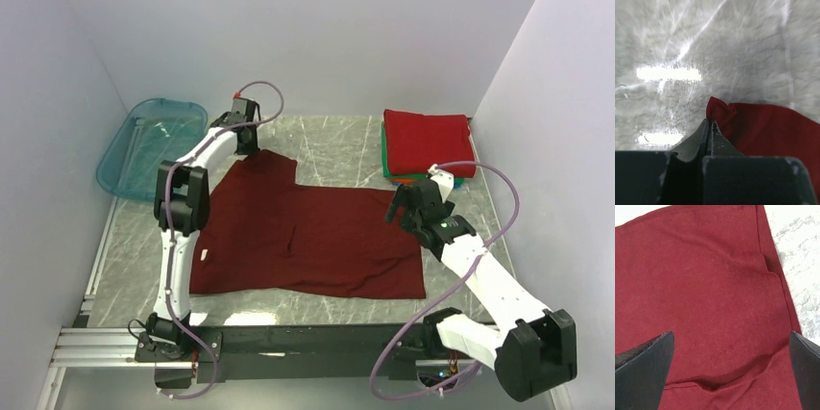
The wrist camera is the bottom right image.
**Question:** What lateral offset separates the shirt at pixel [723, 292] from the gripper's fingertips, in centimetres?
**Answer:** left by 1.3 cm

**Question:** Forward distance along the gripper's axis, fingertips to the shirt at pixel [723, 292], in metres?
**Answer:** 0.102 m

